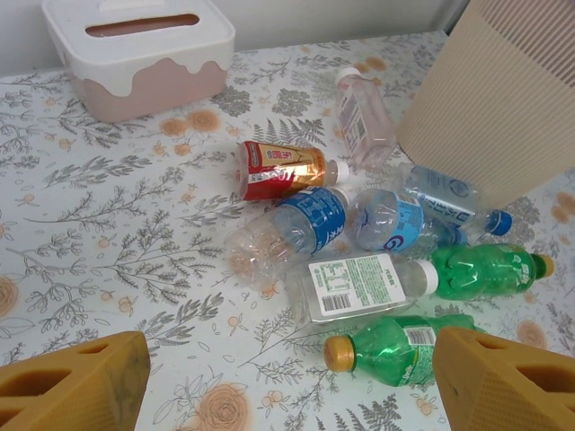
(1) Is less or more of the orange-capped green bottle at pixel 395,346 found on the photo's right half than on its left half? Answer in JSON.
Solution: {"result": "more"}
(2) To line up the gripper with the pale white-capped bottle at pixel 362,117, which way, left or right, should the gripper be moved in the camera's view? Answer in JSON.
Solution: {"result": "right"}
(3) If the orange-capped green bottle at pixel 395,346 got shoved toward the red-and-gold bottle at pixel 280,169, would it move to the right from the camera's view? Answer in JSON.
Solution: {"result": "no"}
